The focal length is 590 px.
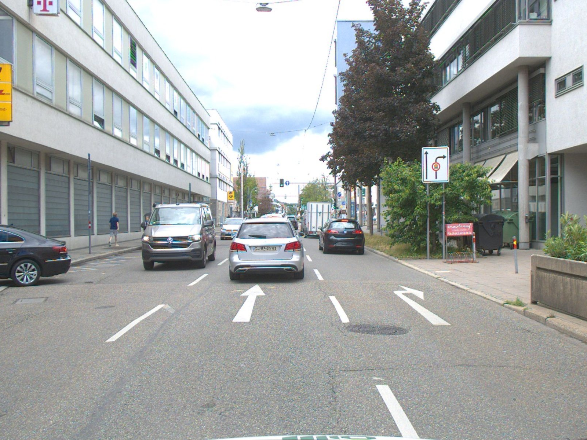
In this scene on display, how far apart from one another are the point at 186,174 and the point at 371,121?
1130 inches

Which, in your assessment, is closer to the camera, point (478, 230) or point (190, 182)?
point (478, 230)

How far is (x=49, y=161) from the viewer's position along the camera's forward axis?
25.4 metres

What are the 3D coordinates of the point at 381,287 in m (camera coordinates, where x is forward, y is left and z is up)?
(13.00, -1.93, -1.41)

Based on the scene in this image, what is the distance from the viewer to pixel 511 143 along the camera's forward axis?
2665cm

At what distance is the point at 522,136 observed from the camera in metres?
23.7

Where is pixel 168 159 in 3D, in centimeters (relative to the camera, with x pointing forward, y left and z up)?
(4752, 1005, 461)

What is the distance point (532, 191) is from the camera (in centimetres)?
2599

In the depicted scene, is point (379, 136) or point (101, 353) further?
point (379, 136)

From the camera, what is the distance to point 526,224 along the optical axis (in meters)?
23.7

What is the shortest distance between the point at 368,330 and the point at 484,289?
5467mm

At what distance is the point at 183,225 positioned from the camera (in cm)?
1845

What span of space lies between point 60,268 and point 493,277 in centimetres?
1073

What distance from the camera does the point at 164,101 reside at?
149ft

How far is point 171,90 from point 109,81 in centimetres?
1813

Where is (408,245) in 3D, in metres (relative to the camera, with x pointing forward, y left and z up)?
(23.06, -4.50, -0.95)

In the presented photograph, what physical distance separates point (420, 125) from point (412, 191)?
8.31 metres

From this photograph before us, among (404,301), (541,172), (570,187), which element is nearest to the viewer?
(404,301)

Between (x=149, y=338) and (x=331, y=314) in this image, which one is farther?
(x=331, y=314)

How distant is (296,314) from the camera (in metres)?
9.11

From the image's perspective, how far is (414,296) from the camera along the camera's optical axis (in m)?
11.6

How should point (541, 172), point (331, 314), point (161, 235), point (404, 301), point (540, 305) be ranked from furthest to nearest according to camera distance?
point (541, 172) > point (161, 235) > point (404, 301) > point (540, 305) > point (331, 314)

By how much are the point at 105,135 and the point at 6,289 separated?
17.3m
